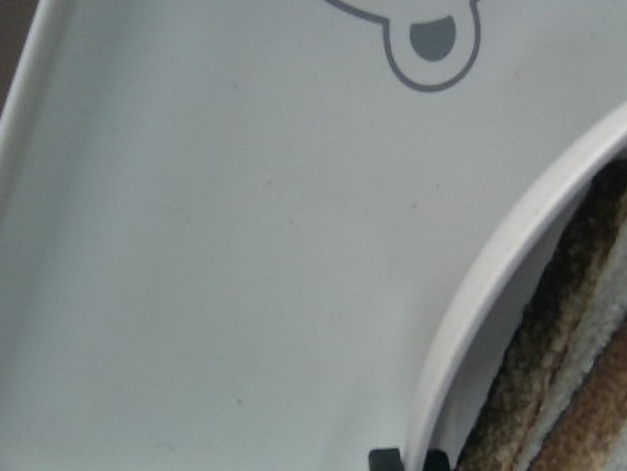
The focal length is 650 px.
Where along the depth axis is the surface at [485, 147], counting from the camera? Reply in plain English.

Looks like 9.0 inches.

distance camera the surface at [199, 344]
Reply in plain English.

8.1 inches, roughly.

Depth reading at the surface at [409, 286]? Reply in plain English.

Approximately 9.1 inches.

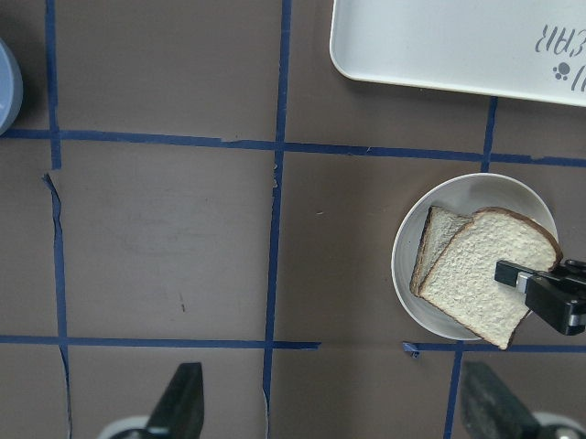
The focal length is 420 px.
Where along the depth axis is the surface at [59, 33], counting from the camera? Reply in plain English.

Looks like 17.2 inches.

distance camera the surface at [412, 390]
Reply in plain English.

21.4 inches, roughly.

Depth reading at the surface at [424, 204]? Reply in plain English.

Approximately 19.0 inches.

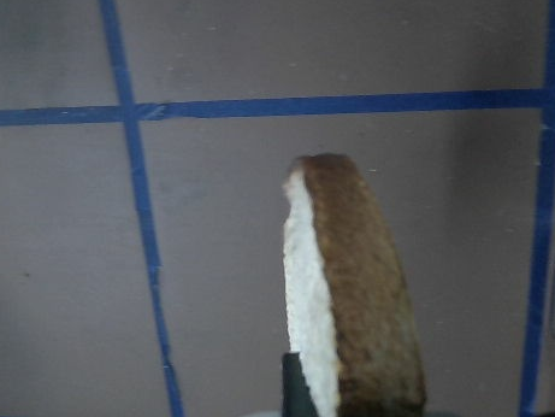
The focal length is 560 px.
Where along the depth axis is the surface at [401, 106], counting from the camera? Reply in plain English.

Looks like 11.9 inches.

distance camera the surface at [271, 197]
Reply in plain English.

13.2 inches, roughly.

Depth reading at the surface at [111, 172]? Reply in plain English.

Approximately 13.6 inches.

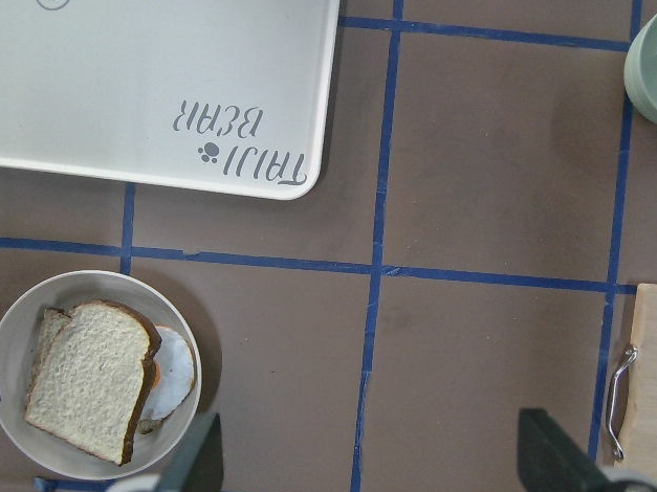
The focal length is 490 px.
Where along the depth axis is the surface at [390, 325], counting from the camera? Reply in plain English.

Looks like 19.0 inches.

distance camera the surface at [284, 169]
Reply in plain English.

18.6 inches, roughly.

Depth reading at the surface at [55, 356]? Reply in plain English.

Approximately 17.7 inches.

